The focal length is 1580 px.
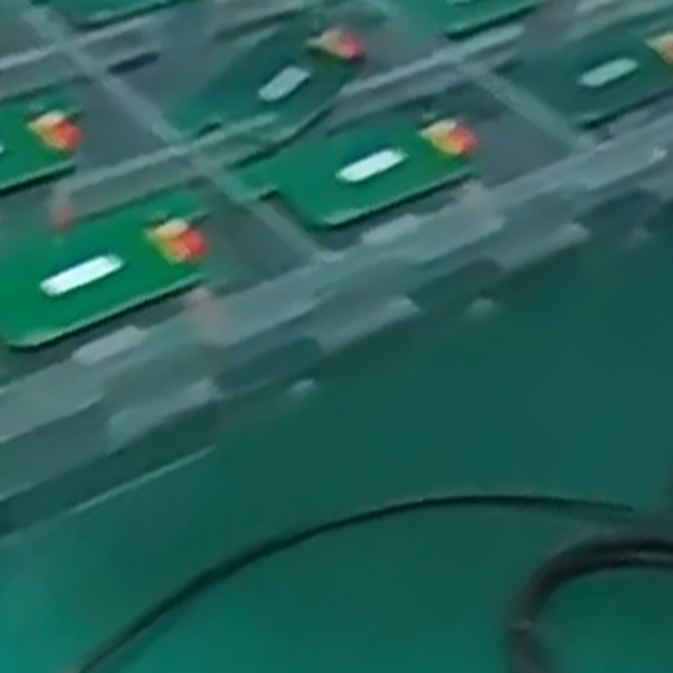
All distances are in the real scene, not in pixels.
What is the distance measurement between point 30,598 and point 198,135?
0.779 ft

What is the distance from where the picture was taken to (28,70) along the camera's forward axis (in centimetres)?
75.8

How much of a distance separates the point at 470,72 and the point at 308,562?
12.13 inches

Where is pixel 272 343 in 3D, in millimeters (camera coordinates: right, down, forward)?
(-26, 3, 635)

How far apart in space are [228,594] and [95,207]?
214mm

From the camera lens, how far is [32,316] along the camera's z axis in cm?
64.0

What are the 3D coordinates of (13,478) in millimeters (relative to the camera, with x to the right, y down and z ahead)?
(-120, 52, 581)

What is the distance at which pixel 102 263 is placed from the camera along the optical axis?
2.146ft

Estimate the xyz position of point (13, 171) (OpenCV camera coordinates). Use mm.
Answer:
(-143, -73, 702)

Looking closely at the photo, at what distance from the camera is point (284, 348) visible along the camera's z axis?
2.095ft

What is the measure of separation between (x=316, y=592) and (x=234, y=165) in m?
0.237

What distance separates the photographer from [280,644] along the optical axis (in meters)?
0.552

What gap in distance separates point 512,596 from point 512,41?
1.144ft

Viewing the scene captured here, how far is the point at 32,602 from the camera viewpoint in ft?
1.984

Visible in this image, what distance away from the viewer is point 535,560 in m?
0.587

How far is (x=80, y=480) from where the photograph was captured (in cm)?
59.7

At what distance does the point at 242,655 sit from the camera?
0.546m
